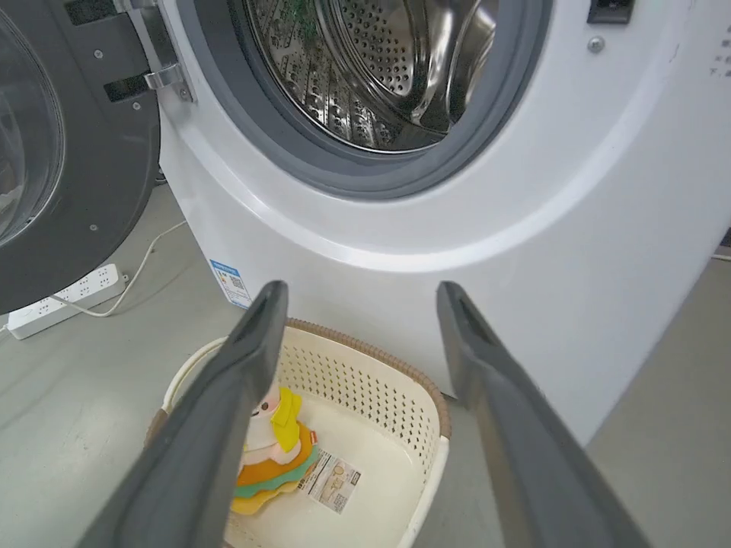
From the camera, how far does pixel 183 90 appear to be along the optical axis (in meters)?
0.412

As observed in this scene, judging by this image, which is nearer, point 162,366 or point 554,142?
point 554,142

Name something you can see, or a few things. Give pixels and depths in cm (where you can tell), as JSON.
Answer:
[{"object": "white power strip", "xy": [64, 301]}, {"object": "steel drum", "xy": [384, 68], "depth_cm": 66.3}]

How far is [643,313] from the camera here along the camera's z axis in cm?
29.5

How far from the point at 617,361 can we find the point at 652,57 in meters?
0.246

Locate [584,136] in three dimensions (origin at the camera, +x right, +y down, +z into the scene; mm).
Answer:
(147, -93, 253)

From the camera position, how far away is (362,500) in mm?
461

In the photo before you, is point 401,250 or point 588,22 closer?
point 588,22

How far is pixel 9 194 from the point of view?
36.8 centimetres

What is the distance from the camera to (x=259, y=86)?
1.391ft

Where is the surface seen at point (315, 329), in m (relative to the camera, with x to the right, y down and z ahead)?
(-0.065, 0.071, 0.481)

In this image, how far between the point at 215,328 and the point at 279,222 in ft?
1.112

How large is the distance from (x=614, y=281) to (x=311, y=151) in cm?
31.7

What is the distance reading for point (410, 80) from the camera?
2.153ft

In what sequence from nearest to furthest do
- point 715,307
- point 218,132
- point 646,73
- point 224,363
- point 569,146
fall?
point 224,363 → point 646,73 → point 569,146 → point 218,132 → point 715,307

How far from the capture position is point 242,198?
1.548ft

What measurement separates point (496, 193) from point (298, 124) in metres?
0.258

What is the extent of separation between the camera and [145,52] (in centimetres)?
37.5
